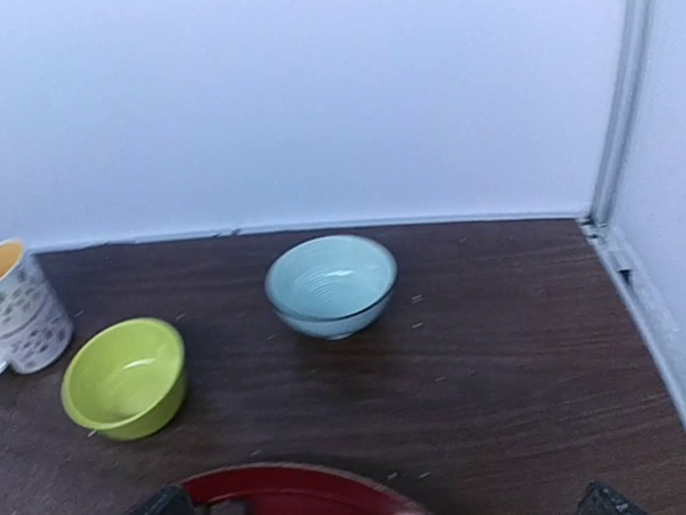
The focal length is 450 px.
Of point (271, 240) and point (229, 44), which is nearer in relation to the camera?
point (229, 44)

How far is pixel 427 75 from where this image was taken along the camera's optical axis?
0.465 meters

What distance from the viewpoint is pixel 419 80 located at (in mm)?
469

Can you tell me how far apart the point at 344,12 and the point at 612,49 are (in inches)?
12.15

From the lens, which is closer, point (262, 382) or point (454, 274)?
point (262, 382)

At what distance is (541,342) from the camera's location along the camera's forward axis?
37.8 cm

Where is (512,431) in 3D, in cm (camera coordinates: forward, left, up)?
(31.2, -12.9, -13.4)

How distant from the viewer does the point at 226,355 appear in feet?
1.335

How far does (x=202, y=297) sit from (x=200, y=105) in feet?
0.729

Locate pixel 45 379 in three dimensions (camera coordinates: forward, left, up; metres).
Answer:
(0.396, 0.317, -0.124)

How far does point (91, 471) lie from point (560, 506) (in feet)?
1.218

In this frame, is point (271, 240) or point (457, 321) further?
point (271, 240)

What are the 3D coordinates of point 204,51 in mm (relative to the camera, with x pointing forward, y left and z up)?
(456, 158, 230)

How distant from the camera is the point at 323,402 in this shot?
356 mm

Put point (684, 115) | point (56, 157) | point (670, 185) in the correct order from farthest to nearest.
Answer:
point (56, 157), point (670, 185), point (684, 115)

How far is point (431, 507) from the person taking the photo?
27.4 cm

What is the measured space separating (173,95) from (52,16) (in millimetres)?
198

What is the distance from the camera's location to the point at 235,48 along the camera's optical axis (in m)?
0.455

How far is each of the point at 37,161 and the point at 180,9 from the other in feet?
1.014

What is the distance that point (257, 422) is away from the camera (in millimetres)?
345

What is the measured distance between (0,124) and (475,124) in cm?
64.6

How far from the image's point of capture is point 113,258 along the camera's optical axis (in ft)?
1.826

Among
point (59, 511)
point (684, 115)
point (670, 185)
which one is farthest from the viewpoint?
point (670, 185)
